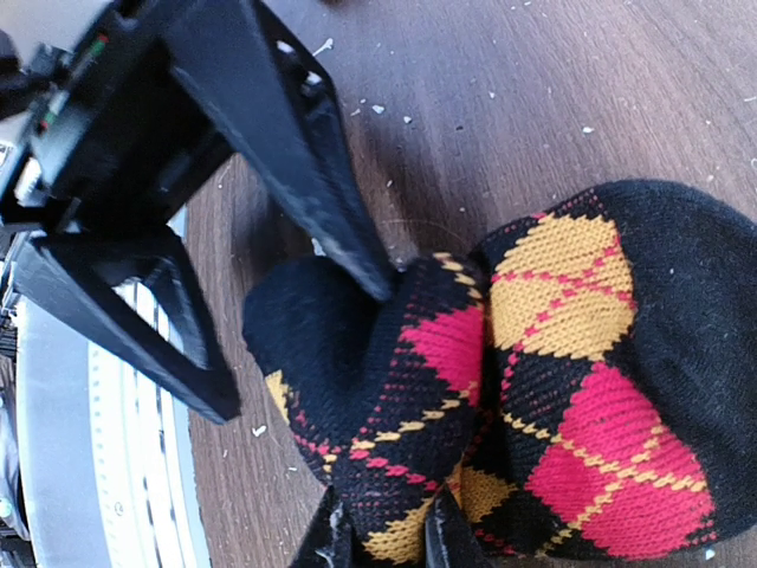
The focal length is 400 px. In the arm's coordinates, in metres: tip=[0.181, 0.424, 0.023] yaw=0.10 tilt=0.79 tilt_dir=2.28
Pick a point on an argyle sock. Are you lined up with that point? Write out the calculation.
Argyle sock: pixel (610, 434)
Where the gripper would land if it went straight down: (421, 480)
Error right in the picture ≈ 0.052 m
Error up in the picture ≈ 0.019 m
Picture right, in the arm's axes = (cos(yaw), sin(yaw)) = (cos(0.10), sin(0.10)) = (0.995, 0.100)
Picture up, in the arm's axes = (-sin(yaw), cos(yaw)) = (-0.100, 0.995)
Move = error right × picture right + error up × picture up = 0.052 × (0.995, 0.100) + 0.019 × (-0.100, 0.995) = (0.050, 0.024) m
Target = tip + move = (0.181, 0.424) + (0.050, 0.024) = (0.231, 0.448) m
Length of the move = √(0.050² + 0.024²) = 0.055 m
Lined up (within 0.02 m)? 0.055 ≥ 0.02, so no
